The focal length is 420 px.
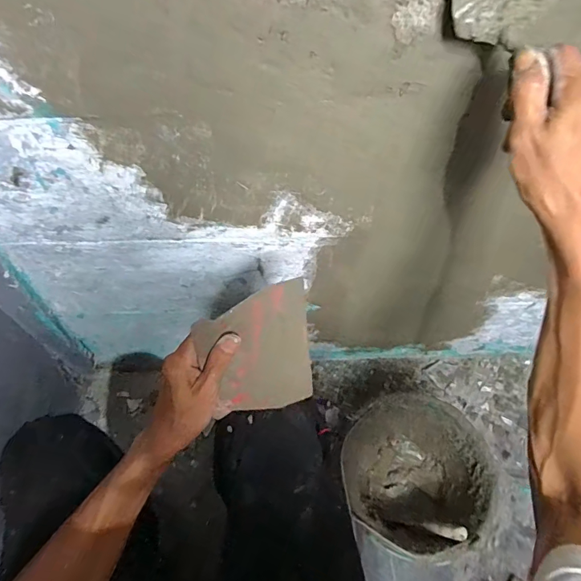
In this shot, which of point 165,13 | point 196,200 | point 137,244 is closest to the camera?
point 165,13

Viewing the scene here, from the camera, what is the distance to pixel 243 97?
17.13 inches

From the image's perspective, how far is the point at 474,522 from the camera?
717mm

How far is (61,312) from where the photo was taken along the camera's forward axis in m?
0.778

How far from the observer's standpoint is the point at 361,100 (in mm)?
451

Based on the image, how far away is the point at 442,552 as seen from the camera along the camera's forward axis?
660mm

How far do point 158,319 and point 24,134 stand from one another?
430mm

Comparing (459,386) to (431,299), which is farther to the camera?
(459,386)

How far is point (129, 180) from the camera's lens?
52.4cm

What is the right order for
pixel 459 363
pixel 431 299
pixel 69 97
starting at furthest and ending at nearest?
1. pixel 459 363
2. pixel 431 299
3. pixel 69 97

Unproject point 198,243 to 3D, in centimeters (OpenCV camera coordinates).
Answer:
(-14.0, -7.1, 63.3)

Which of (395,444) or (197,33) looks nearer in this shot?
(197,33)

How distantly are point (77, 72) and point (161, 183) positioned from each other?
6.12 inches

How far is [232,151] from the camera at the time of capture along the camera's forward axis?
19.47 inches

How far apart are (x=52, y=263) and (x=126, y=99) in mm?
350

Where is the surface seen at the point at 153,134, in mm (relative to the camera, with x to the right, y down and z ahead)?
(-154, -175, 469)

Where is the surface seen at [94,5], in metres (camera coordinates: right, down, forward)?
(-0.167, -0.243, 0.357)

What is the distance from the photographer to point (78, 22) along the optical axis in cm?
36.6

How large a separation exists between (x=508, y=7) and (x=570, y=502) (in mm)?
415

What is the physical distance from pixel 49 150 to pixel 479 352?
3.117 feet

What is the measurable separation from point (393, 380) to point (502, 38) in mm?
777

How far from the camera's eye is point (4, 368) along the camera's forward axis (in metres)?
0.698

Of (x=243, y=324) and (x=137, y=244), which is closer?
(x=243, y=324)
